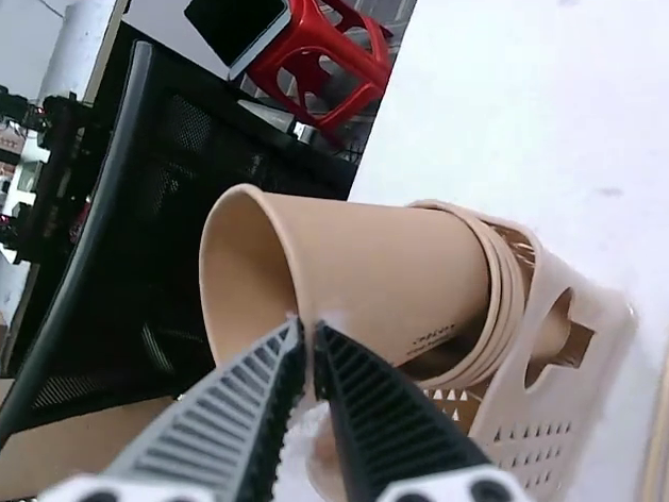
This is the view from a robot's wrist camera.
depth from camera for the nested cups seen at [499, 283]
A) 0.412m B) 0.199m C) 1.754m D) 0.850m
B
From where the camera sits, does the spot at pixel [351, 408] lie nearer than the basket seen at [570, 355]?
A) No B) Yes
B
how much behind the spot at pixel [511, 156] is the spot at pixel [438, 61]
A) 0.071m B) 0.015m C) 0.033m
A
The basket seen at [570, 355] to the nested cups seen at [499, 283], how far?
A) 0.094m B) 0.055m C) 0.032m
A
